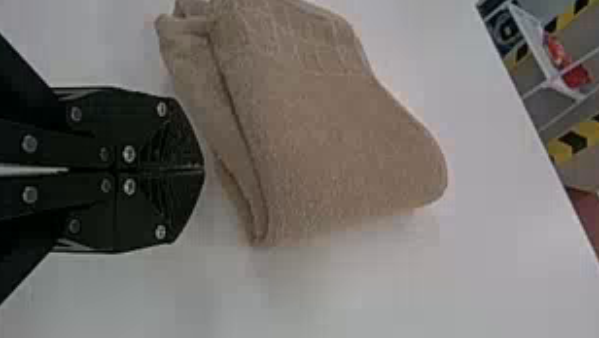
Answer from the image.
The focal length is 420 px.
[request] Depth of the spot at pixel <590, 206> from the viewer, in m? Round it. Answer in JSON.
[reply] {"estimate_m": 2.52}
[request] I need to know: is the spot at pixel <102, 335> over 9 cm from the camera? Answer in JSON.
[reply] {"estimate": true}
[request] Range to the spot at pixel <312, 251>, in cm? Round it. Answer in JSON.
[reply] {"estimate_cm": 30}
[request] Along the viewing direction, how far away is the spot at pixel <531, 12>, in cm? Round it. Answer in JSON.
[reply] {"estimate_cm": 226}
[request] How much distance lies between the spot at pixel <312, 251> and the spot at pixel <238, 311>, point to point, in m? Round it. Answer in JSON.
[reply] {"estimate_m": 0.07}
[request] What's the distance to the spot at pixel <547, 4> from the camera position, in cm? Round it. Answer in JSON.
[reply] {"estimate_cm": 219}
